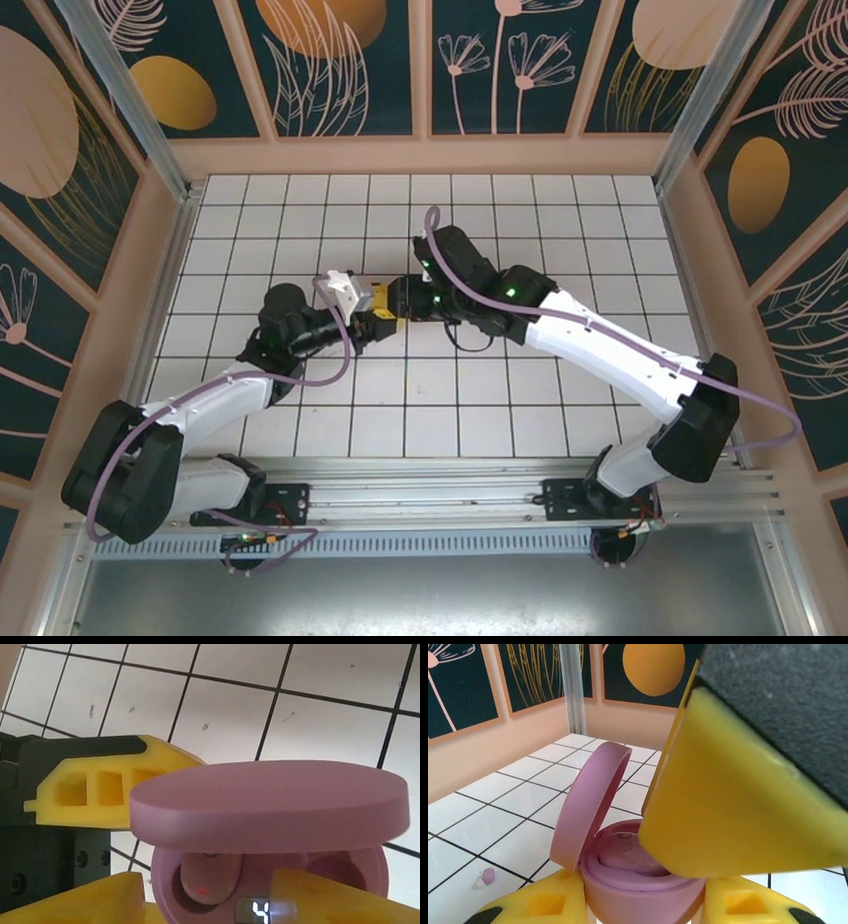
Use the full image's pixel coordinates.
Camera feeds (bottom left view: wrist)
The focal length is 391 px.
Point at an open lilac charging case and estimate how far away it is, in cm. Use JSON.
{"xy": [268, 807], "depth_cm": 6.8}
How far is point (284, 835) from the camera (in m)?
0.066
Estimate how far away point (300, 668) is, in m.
0.346
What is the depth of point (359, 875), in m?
0.093
